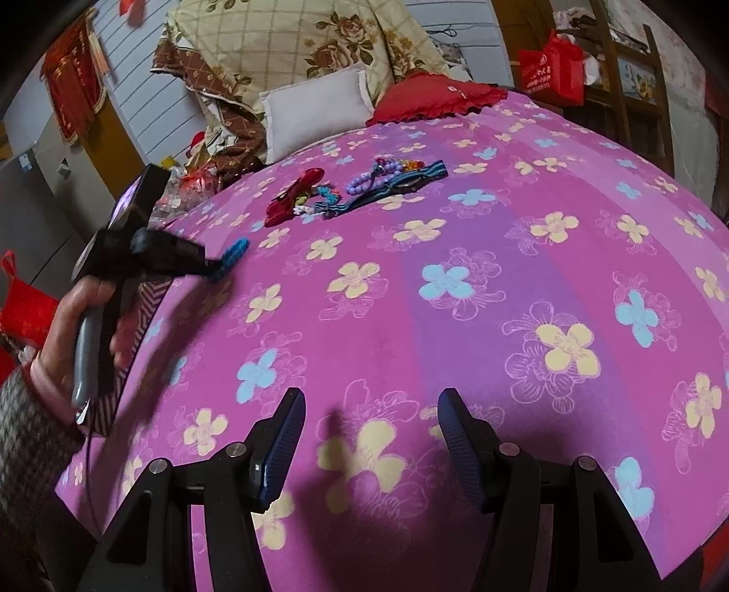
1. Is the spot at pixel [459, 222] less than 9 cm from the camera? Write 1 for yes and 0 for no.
0
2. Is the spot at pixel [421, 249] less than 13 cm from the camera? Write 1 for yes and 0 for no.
0
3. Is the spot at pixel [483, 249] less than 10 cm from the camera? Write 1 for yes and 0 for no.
0
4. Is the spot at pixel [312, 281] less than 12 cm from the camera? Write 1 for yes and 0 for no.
0
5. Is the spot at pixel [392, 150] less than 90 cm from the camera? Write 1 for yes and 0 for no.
1
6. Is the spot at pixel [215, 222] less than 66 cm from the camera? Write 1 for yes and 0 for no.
1
